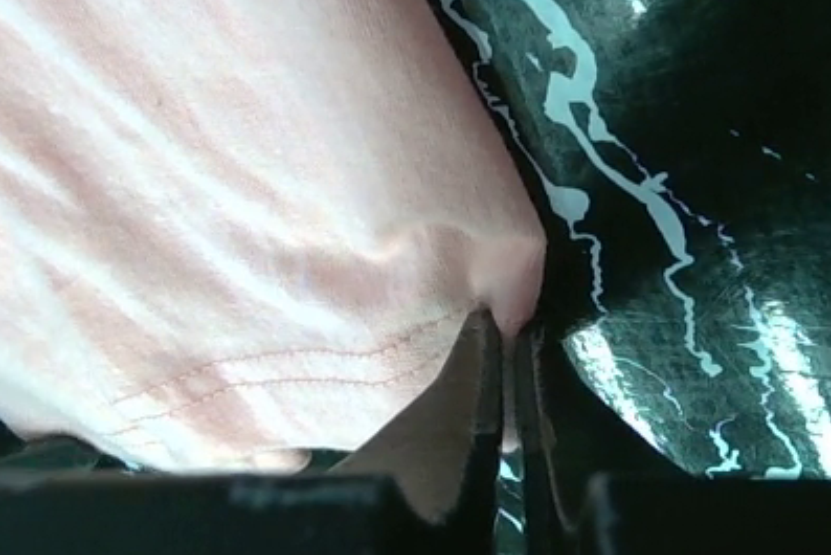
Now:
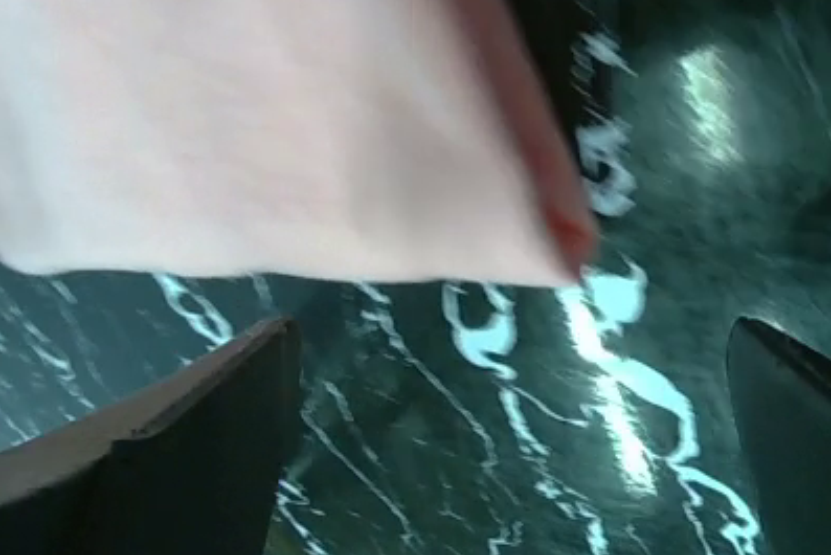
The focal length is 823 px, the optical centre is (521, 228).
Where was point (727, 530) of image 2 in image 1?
[551, 99]
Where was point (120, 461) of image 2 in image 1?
on the gripper
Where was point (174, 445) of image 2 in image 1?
on the gripper
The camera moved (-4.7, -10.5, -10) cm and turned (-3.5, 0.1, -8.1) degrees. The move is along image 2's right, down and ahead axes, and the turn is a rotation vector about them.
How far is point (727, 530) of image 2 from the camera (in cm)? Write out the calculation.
Match in image 1: (551, 99)
Lens distortion: small
Corrected for the turn = (551, 99) rotated by (3.5, -0.1, 8.1) degrees = (572, 53)
Disparity in y = 53 - 530 = -477 px
Pixels from centre = 53 - 228 = -175 px
Depth = (focal length * move down - pixels from centre * move ahead) / disparity = (823 * (-10.5) - (-175) * (-10)) / (-477) = (-8641.5 - 1750) / (-477) = -10391.5 / (-477) = 21.8 cm
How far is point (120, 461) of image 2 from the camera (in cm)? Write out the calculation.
Match in image 1: it moves with the camera, so can't triangulate
Depth ~ 8.3 cm
